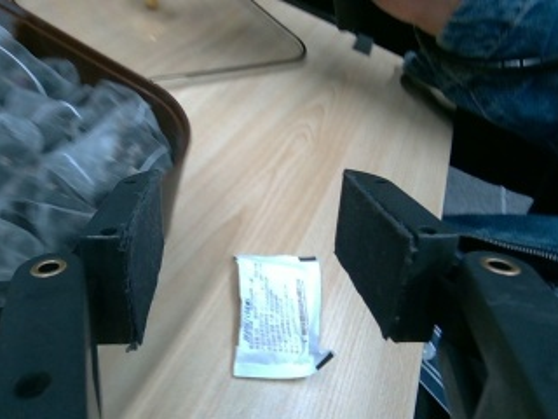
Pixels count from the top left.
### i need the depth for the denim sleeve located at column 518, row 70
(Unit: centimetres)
30.1 cm

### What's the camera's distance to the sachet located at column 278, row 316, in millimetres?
192 mm

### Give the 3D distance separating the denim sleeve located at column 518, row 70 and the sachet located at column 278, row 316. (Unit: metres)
0.288 m

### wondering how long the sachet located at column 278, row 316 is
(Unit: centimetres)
6.6 cm

